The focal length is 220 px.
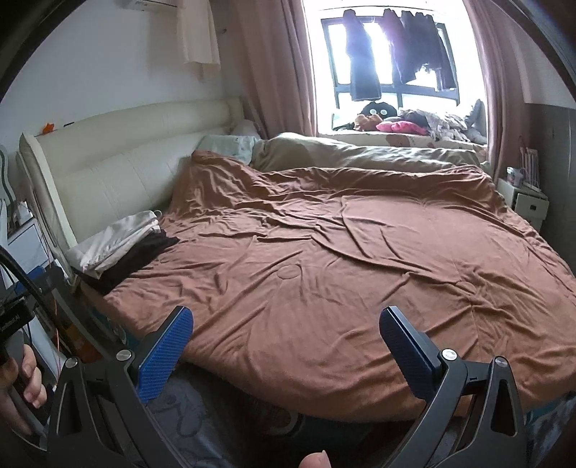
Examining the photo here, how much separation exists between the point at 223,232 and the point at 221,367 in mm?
463

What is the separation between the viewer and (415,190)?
785 millimetres

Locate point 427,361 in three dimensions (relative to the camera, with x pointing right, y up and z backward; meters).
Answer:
(0.052, -0.044, -0.065)

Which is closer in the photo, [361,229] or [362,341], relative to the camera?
[362,341]

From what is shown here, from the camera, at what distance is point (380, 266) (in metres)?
0.422

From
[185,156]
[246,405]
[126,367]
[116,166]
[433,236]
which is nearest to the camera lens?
[126,367]

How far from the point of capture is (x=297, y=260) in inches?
18.89

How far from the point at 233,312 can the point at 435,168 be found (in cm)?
104.0

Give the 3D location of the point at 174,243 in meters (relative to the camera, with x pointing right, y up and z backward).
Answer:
(-0.352, -0.002, -0.644)

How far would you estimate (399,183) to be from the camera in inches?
31.69

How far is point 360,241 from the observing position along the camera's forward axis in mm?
519

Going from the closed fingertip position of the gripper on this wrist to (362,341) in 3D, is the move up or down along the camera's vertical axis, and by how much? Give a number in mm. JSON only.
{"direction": "down", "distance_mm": 99}

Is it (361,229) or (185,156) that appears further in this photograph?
(185,156)

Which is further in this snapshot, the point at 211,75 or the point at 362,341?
the point at 211,75

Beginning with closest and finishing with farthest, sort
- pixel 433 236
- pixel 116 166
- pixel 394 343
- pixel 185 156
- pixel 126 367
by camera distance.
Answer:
pixel 126 367 → pixel 394 343 → pixel 433 236 → pixel 116 166 → pixel 185 156

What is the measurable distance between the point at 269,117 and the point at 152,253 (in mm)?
1513

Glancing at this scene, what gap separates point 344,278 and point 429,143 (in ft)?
4.916

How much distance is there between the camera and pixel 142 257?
1.791 ft

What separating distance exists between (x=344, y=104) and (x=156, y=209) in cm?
194.2

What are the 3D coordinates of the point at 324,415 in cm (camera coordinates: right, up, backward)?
(4.5, -21.1, -21.7)

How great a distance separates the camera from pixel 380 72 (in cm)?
160.6

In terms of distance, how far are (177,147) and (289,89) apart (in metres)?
0.940

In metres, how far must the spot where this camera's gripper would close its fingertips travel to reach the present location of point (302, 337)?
0.200

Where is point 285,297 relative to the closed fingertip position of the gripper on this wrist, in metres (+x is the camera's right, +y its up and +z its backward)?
(-0.005, -0.056, -0.255)

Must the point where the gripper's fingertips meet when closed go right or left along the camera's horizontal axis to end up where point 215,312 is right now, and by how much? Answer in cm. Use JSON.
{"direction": "left", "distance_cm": 12.3}

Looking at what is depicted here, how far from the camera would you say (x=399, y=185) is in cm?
80.8

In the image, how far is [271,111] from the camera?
1.603 meters
